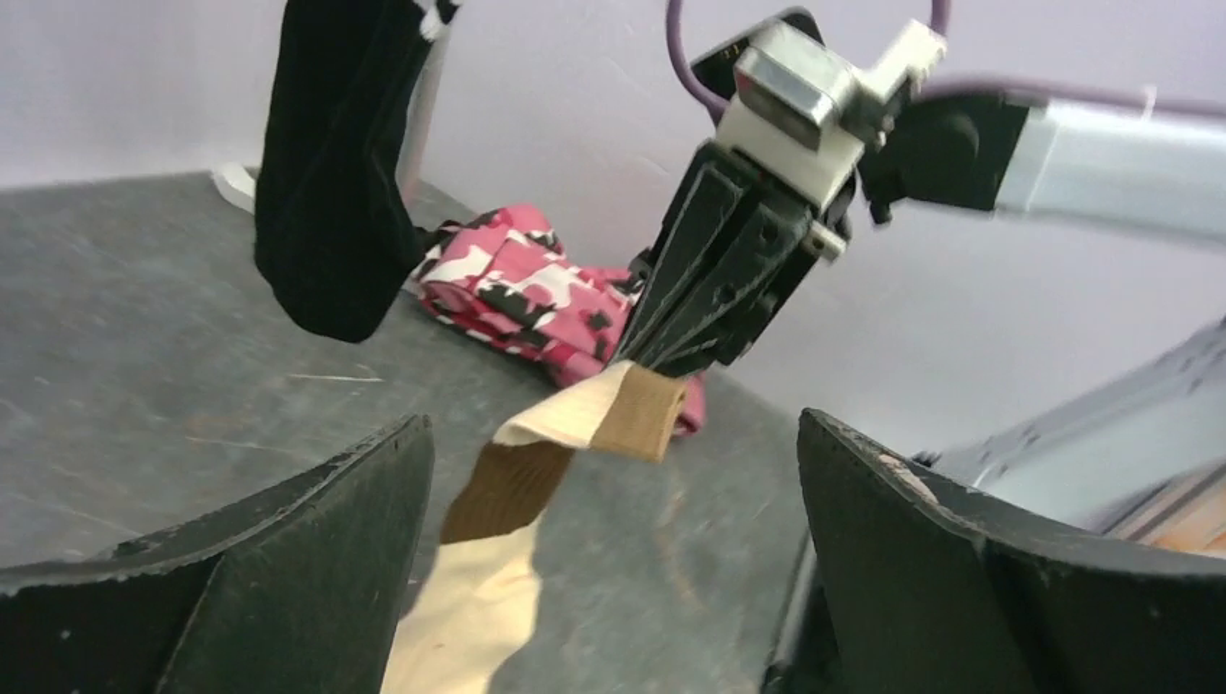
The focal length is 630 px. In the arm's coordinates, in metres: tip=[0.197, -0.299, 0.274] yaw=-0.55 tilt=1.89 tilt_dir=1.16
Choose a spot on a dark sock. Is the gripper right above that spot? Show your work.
Dark sock: pixel (339, 245)
Going straight down, the gripper lands: below the picture
Gap right in the picture ≈ -0.134 m
Gap up in the picture ≈ 0.218 m
Picture right, in the arm's axes = (cos(yaw), sin(yaw)) = (cos(-0.55), sin(-0.55)) = (0.853, -0.523)
Picture up, in the arm's axes = (-sin(yaw), cos(yaw)) = (0.523, 0.853)
Move = gap right * picture right + gap up * picture up = -0.134 * (0.853, -0.523) + 0.218 * (0.523, 0.853) = (0.000, 0.256) m
New position = tip + move = (0.197, -0.299) + (0.000, 0.256) = (0.197, -0.043) m
Distance to move = sqrt(0.000^2 + 0.256^2) = 0.256 m
Lined up (within 0.02 m)? 0.256 >= 0.02, so no
